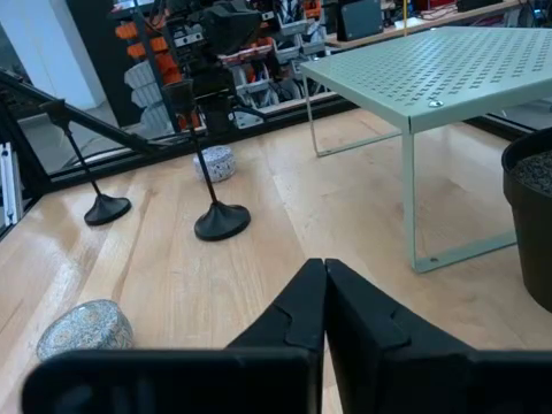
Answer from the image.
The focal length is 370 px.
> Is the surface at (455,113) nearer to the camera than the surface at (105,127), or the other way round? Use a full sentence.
Depth-wise, of the surface at (105,127) and the surface at (455,113), the nearer is the surface at (455,113).
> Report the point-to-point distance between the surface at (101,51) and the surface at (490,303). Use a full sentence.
The distance from the surface at (101,51) to the surface at (490,303) is 381.1 cm.
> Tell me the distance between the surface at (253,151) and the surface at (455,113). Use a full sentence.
The surface at (455,113) lies at a distance from the surface at (253,151) of about 45.1 cm.
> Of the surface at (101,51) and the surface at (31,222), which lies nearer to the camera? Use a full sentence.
Depth-wise, of the surface at (101,51) and the surface at (31,222), the nearer is the surface at (31,222).
